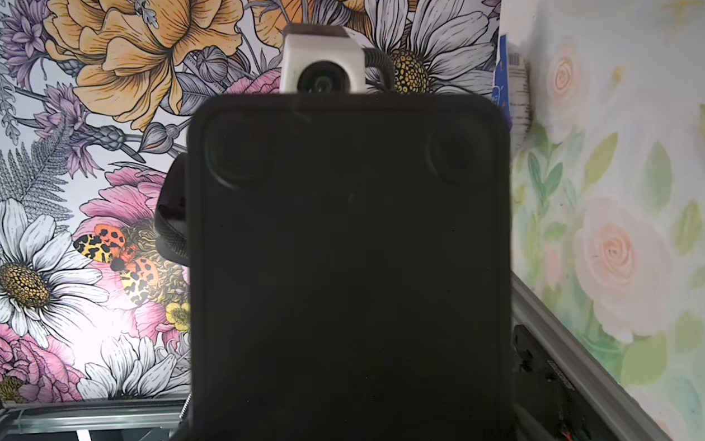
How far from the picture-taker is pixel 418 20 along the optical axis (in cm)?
58.1

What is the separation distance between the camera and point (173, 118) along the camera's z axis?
617 mm

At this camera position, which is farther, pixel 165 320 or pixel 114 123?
pixel 165 320

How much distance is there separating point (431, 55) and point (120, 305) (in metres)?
0.697

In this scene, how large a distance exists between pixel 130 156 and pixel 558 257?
0.654 metres

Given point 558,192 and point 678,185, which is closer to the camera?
point 678,185

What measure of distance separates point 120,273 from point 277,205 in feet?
2.429

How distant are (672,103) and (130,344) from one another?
863 millimetres

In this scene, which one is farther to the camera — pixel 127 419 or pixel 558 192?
pixel 127 419

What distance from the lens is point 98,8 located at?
56.7 cm

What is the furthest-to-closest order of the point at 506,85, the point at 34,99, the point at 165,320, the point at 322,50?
the point at 165,320
the point at 34,99
the point at 506,85
the point at 322,50

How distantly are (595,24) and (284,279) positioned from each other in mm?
380

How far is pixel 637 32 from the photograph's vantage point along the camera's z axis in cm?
28.2

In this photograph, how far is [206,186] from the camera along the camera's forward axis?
0.082 meters

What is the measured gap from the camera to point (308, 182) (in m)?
0.083

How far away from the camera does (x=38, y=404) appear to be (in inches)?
30.40

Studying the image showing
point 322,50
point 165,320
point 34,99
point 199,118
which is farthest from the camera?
point 165,320

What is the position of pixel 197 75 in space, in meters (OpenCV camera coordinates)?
(-0.249, -0.217, 0.598)

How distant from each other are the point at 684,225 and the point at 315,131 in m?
0.287

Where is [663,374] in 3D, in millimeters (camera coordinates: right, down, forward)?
(226, 104, 274)

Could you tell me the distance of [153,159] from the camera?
636 millimetres

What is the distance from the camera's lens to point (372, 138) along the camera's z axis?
8.2 centimetres

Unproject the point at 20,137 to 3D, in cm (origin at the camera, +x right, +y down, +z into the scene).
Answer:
(-54.8, -12.9, 62.2)
